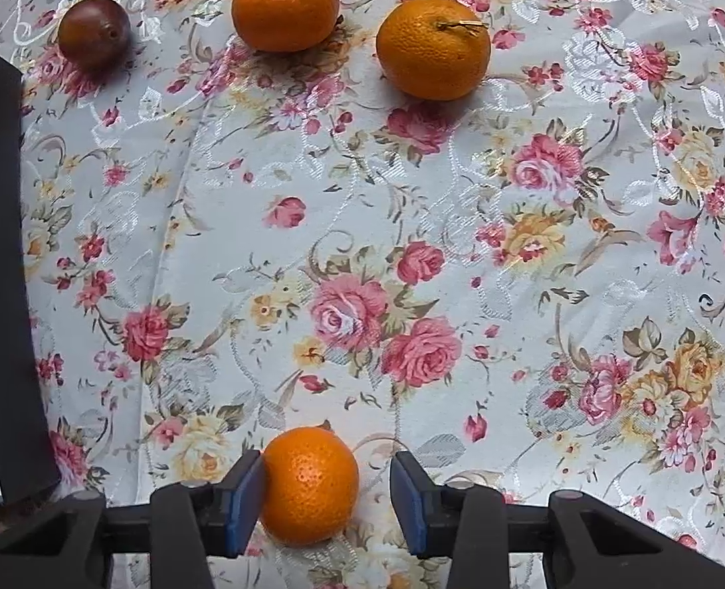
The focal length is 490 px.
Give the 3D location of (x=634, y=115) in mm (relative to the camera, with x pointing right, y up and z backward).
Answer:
(114, 77, -176)

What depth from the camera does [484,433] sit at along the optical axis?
172mm

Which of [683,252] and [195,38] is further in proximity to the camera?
[195,38]

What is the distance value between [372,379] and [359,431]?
0.020m

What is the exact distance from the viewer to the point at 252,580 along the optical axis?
164 mm

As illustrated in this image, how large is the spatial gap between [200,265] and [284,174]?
47 millimetres

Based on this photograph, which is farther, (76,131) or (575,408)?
(76,131)

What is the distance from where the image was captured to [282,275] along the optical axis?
181mm

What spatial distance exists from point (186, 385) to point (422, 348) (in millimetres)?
91

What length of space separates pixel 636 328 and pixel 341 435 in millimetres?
121

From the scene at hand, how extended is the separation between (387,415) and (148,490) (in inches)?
3.99

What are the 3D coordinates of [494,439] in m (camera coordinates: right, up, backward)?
(0.049, -0.052, -0.171)

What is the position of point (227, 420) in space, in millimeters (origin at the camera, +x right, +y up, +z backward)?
(-51, -47, -177)

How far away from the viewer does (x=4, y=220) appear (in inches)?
6.91

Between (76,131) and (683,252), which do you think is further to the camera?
(76,131)

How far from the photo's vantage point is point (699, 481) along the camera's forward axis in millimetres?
162

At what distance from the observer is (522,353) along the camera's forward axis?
0.568 ft

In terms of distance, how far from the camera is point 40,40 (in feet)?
0.659

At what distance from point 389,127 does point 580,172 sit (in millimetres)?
76

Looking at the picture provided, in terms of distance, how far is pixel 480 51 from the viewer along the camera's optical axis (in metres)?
0.157

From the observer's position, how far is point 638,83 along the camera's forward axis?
17.7 cm
